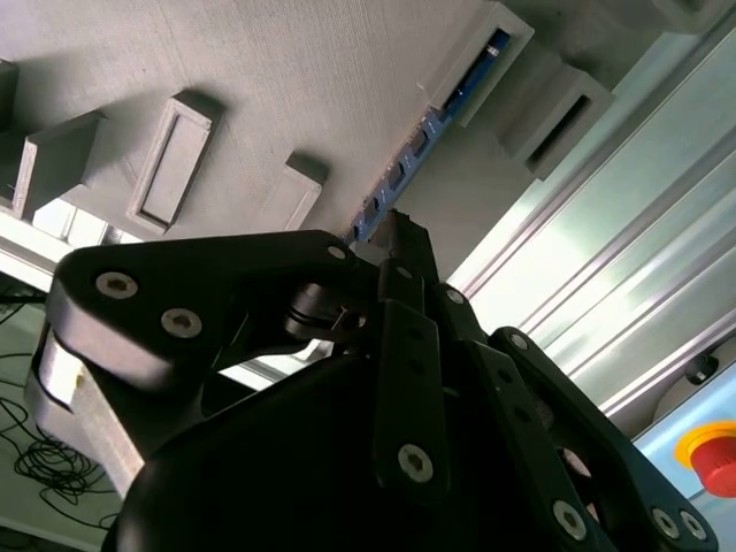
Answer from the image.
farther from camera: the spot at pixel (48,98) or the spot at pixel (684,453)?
the spot at pixel (684,453)

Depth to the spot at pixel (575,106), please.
15.1 cm

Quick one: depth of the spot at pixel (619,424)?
26.5 cm

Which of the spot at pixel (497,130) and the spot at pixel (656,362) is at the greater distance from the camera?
the spot at pixel (656,362)

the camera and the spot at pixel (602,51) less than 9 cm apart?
no

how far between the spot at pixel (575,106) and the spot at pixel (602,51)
2.7 cm

